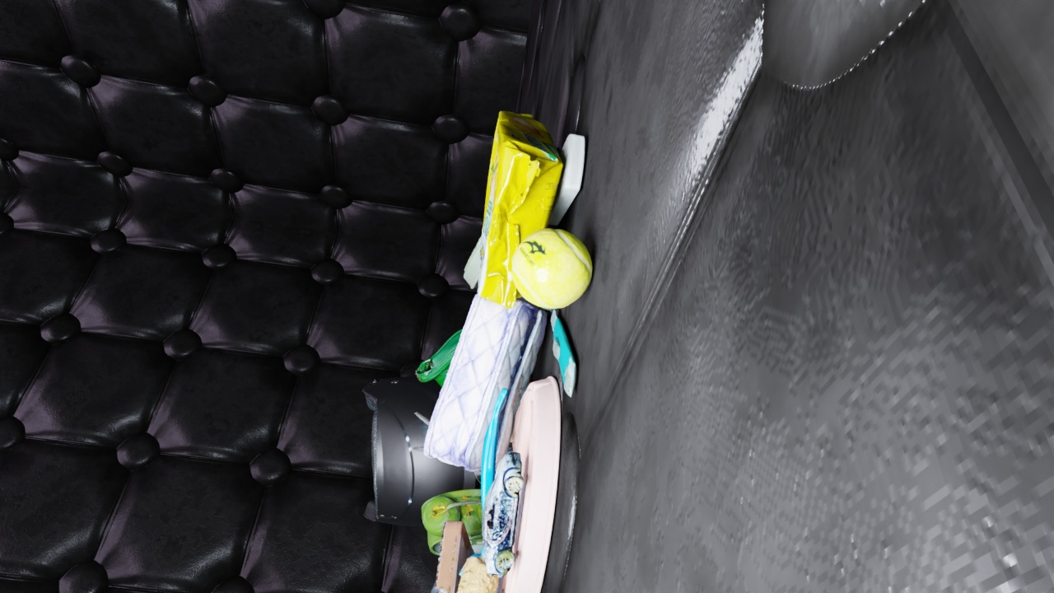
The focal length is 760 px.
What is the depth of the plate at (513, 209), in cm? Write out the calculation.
Edges: (533, 134), (494, 303)
Physical size parallel to the image plane ≈ 24.2 cm
Size in pixels = √((533 - 494)² + (303 - 134)²) = 173 px
Depth = focal length × physical size / size in pixels = 760 × 24.2 / 173 = 106.3 cm
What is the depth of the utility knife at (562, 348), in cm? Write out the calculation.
Edges: (551, 314), (574, 391)
Physical size parallel to the image plane ≈ 7.4 cm
Size in pixels = √((574 - 551)² + (391 - 314)²) = 80 px
Depth = focal length × physical size / size in pixels = 760 × 7.4 / 80 = 70.3 cm
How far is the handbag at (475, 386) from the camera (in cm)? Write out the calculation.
Edges: (522, 300), (464, 469)
Physical size parallel to the image plane ≈ 19.6 cm
Size in pixels = √((522 - 464)² + (469 - 300)²) = 179 px
Depth = focal length × physical size / size in pixels = 760 × 19.6 / 179 = 83.2 cm
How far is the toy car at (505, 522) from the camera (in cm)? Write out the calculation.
Edges: (509, 451), (494, 574)
Physical size parallel to the image plane ≈ 10.7 cm
Size in pixels = √((509 - 494)² + (574 - 451)²) = 124 px
Depth = focal length × physical size / size in pixels = 760 × 10.7 / 124 = 65.6 cm
